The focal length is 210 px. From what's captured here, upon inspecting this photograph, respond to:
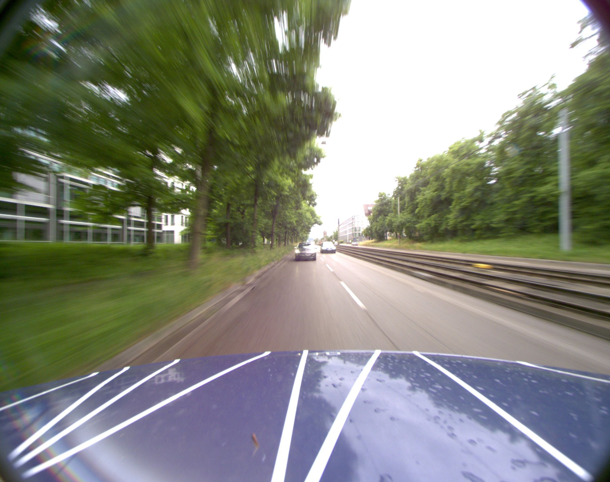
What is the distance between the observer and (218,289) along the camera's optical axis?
6.00 m

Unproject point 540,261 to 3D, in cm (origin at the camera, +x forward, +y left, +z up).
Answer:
(1632, -1784, -137)

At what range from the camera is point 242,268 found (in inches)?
322

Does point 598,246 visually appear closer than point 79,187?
Yes

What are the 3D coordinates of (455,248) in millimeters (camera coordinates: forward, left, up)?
(26970, -18774, -647)

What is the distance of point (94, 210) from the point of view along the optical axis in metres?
14.4

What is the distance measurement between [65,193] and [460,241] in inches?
1907

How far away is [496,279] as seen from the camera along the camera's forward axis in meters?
7.69

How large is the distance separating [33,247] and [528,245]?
35808mm

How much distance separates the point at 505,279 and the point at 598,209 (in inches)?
565

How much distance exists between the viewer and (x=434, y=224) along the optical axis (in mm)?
32873

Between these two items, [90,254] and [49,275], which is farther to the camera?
[90,254]

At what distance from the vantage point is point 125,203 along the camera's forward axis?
1520 centimetres

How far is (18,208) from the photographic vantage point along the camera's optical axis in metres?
19.5

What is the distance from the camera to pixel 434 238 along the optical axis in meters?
40.4

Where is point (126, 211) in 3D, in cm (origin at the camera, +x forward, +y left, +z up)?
(1580, 1329, 232)

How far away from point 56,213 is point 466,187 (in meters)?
48.0

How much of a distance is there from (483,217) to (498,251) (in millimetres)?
6377

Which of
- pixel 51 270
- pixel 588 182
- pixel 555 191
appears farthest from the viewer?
pixel 555 191

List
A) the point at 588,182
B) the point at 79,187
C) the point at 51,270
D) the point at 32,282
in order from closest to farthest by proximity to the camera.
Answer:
1. the point at 32,282
2. the point at 51,270
3. the point at 588,182
4. the point at 79,187

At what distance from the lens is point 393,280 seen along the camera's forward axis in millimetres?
8622

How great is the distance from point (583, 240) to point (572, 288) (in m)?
14.8
